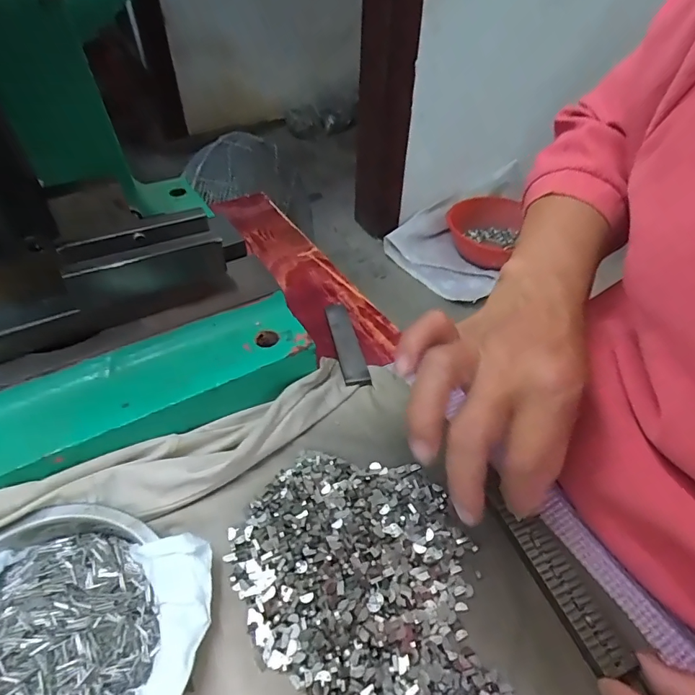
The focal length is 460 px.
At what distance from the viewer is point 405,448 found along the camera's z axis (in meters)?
0.29

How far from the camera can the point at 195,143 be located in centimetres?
238.2

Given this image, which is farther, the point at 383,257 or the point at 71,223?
the point at 383,257

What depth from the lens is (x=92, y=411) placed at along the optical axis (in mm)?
248

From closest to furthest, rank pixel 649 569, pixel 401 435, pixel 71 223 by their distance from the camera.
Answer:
pixel 649 569
pixel 71 223
pixel 401 435

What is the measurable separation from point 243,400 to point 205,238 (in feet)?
0.33

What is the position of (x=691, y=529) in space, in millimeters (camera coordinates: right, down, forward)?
(148, 78, 199)

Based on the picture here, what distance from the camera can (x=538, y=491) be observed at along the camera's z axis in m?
0.24

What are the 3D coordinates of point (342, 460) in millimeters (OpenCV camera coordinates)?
(-3, 69, 281)

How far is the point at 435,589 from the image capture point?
23.2 centimetres

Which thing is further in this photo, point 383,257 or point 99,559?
point 383,257

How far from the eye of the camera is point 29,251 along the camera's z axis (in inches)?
9.00

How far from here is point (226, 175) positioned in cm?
107.2

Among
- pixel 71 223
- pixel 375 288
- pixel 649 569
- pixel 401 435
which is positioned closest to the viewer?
pixel 649 569

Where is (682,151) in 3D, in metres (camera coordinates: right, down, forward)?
(0.151, -0.088, 0.208)

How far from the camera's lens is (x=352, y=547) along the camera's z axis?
23.7 centimetres

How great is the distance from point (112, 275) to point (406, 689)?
9.72 inches

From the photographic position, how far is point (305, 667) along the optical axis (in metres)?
0.21

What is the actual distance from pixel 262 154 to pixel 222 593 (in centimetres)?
108.1

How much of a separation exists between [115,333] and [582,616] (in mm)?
288

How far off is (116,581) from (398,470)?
0.519ft

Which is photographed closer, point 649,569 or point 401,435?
point 649,569

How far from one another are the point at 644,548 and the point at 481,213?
72.67 inches
